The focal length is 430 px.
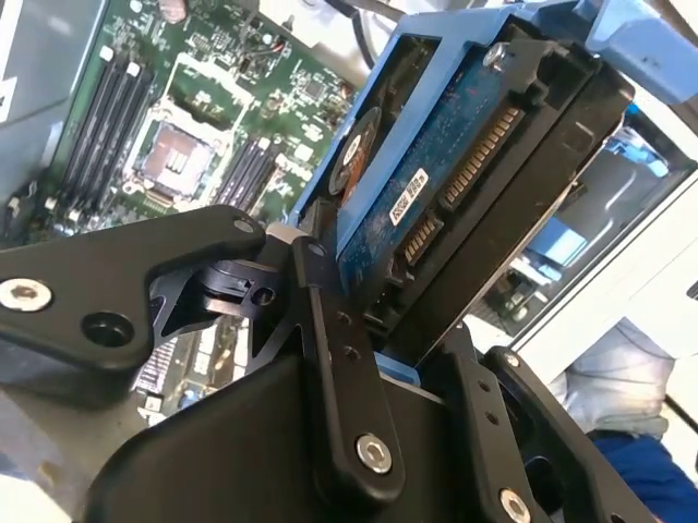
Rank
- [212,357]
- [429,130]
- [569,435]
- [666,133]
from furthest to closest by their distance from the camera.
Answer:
[212,357]
[666,133]
[429,130]
[569,435]

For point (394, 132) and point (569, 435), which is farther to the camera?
point (394, 132)

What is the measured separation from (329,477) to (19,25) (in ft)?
0.985

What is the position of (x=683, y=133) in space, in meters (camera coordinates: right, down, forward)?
(0.223, -0.083, 0.283)

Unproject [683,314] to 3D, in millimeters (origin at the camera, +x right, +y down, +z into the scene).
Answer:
(640, 105, 814)

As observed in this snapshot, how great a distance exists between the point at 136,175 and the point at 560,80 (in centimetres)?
40.5

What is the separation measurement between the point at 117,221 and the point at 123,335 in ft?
1.364

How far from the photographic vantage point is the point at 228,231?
10.2cm

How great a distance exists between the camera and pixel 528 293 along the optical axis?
37.8 cm

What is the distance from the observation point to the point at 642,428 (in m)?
1.000

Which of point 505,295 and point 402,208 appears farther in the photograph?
point 505,295

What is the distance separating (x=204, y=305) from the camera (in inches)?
4.09

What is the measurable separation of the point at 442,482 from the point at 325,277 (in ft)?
0.169

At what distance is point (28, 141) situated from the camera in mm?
328

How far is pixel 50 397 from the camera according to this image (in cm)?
6.3

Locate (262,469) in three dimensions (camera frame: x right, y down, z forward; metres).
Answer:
(-0.013, 0.031, 0.064)

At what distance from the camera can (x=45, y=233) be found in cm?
43.0

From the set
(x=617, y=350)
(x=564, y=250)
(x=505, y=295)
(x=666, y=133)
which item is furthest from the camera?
(x=617, y=350)

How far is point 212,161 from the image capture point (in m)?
0.410

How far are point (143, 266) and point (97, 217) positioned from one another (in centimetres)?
40.7

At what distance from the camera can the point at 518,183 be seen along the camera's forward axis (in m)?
0.094

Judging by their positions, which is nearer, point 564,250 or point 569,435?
point 569,435

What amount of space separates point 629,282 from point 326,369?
25.20 inches
